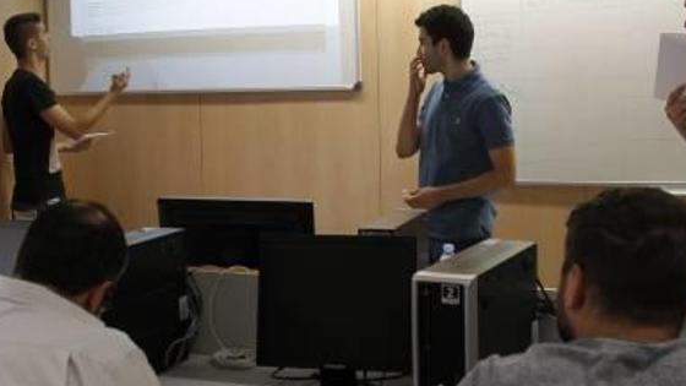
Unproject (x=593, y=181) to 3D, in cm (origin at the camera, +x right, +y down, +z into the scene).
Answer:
(110, -5, 458)

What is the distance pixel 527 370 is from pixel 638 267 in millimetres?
197

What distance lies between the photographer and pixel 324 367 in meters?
2.52

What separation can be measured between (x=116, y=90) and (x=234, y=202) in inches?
87.6

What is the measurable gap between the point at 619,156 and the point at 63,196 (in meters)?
2.62

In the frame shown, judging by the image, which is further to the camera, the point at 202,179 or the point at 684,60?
the point at 202,179

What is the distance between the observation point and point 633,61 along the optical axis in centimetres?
446

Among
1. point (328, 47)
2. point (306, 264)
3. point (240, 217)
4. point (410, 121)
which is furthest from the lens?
point (328, 47)

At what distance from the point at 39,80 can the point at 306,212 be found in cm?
230

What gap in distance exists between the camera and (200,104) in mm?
5315

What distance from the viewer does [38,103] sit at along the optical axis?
470 centimetres

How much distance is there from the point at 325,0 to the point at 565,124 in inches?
51.2

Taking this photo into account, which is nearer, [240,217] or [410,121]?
[240,217]

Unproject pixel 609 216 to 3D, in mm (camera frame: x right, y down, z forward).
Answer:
(353, 31, 1377)

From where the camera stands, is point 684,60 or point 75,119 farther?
point 75,119

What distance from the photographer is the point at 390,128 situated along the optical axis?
4942mm

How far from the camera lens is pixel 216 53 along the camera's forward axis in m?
5.24

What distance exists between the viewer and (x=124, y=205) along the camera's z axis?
5536 millimetres

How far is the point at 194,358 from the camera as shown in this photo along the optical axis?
2.96 m

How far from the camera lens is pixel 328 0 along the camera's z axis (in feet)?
16.3

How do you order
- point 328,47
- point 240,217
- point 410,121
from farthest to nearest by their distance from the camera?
point 328,47
point 410,121
point 240,217

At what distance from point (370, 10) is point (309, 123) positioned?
634 millimetres

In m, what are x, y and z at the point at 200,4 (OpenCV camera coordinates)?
(-0.73, -0.97, 5.25)
